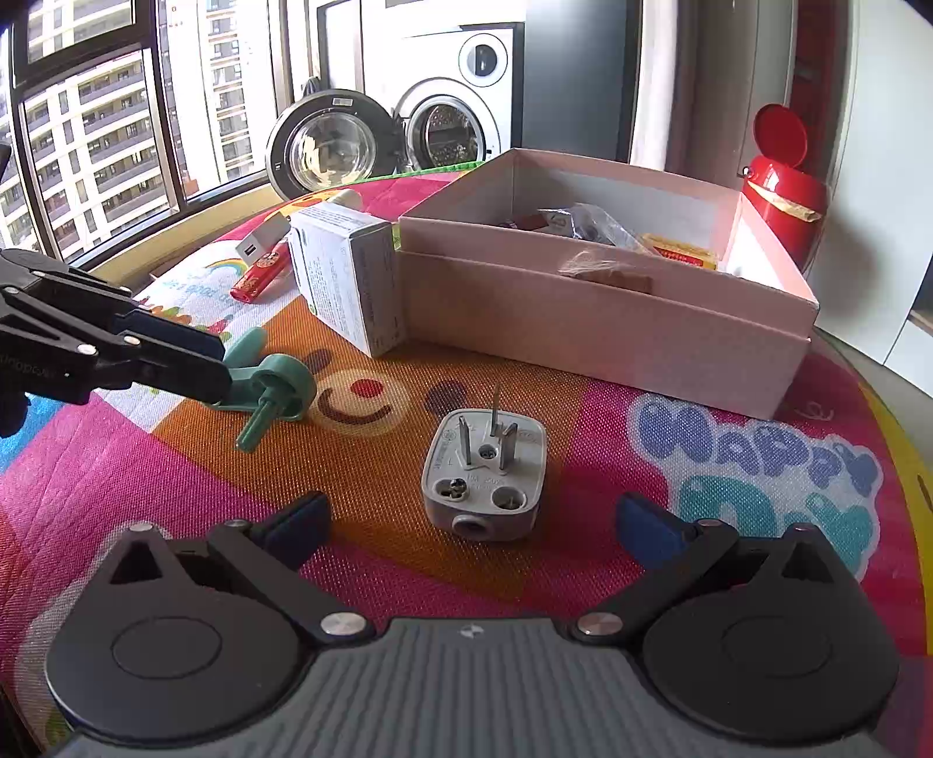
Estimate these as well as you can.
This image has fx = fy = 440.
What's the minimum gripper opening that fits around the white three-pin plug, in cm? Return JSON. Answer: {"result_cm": 4.1}
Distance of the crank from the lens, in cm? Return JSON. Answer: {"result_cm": 16.6}
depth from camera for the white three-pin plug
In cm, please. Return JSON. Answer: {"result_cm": 14.2}
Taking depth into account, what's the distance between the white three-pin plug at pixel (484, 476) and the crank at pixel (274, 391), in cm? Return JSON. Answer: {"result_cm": 9.3}
